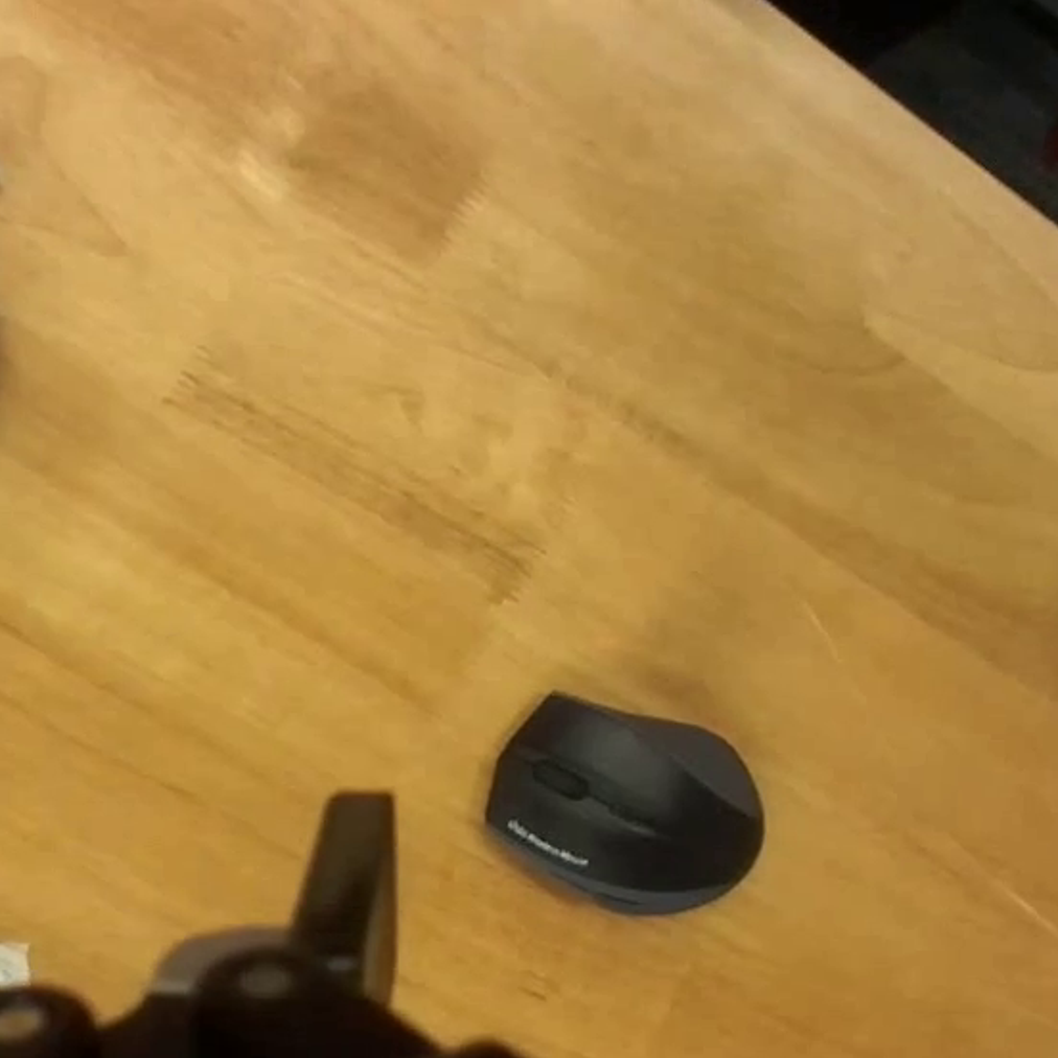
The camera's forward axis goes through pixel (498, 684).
Relative to the camera, what is the 3D location of the mouse? Give three values in cm along the axes x forward, y right, z up.

[47.9, 4.5, -4.2]

